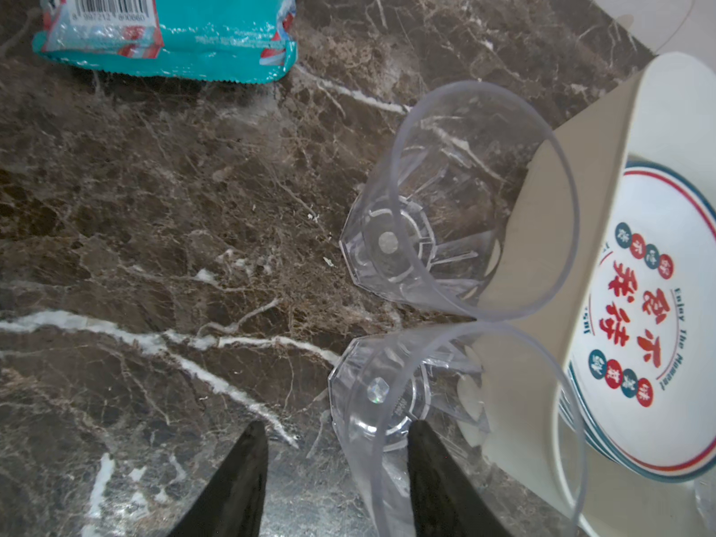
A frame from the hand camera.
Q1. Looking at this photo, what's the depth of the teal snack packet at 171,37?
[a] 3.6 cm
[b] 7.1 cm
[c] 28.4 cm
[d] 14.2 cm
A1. d

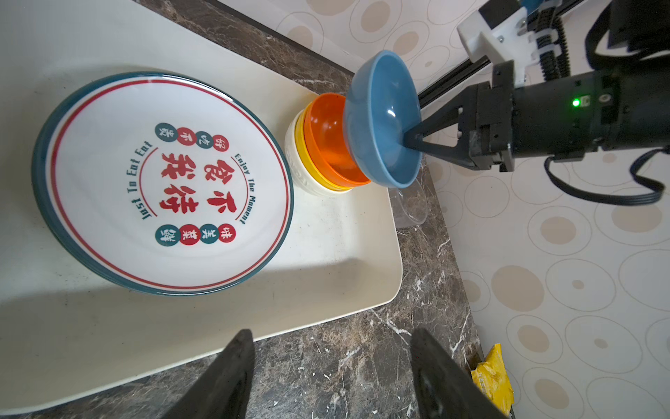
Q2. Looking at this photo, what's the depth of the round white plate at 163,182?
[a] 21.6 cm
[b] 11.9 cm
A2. a

